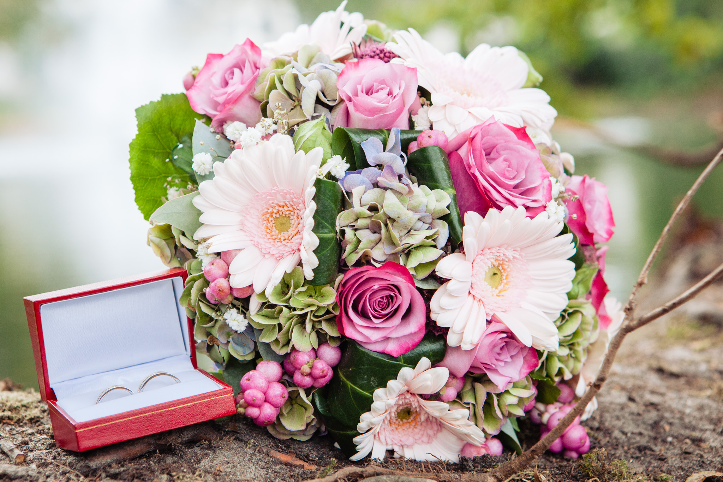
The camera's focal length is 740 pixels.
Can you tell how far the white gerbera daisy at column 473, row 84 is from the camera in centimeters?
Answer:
about 42 cm
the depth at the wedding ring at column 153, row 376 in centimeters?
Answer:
about 38 cm
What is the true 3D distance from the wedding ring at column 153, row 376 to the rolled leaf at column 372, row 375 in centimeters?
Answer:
about 11 cm
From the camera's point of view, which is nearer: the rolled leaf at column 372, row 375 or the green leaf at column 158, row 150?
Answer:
the rolled leaf
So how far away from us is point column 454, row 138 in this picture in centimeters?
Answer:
about 39 cm
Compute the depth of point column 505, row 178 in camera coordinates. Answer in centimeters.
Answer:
about 37 cm
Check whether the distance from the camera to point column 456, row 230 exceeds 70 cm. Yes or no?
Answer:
no
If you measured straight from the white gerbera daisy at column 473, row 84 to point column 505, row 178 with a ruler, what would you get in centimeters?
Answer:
about 7 cm
